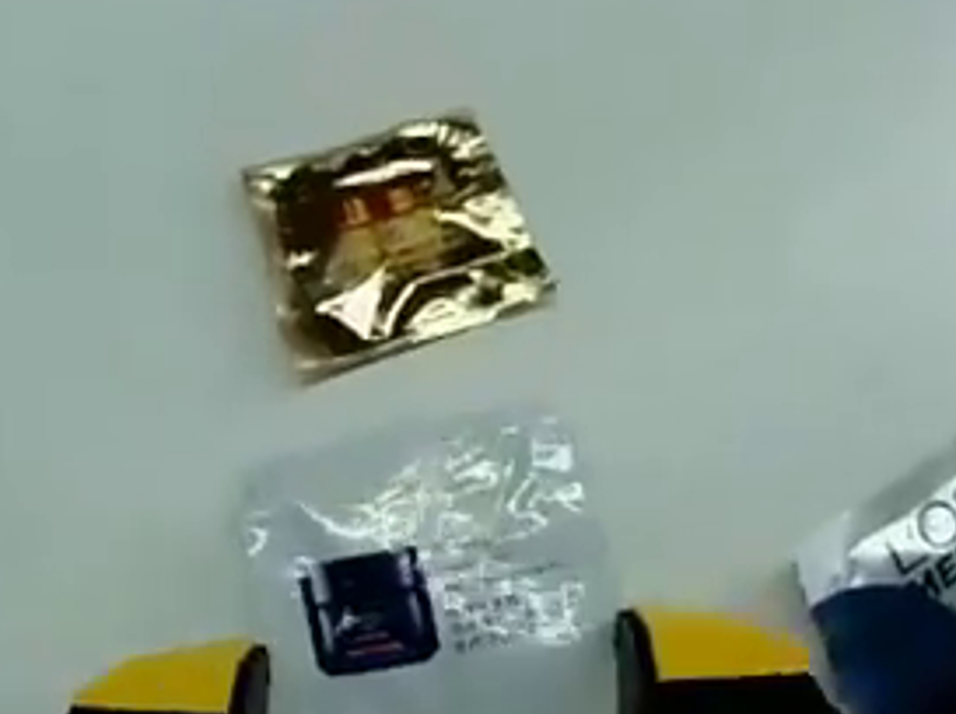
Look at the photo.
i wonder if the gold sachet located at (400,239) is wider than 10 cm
Nope.
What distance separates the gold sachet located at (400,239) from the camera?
17.9 cm.
